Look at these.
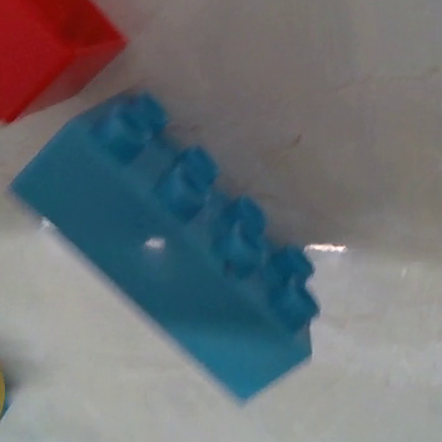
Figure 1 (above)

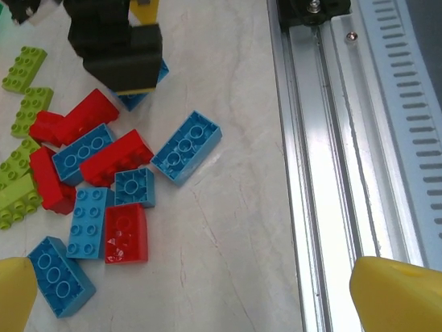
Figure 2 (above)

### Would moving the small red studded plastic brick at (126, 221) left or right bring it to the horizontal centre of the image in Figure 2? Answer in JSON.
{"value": "right"}

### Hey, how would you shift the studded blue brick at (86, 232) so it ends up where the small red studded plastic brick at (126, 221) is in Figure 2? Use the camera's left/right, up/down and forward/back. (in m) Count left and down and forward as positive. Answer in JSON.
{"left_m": -0.034, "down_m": -0.009, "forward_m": 0.001}

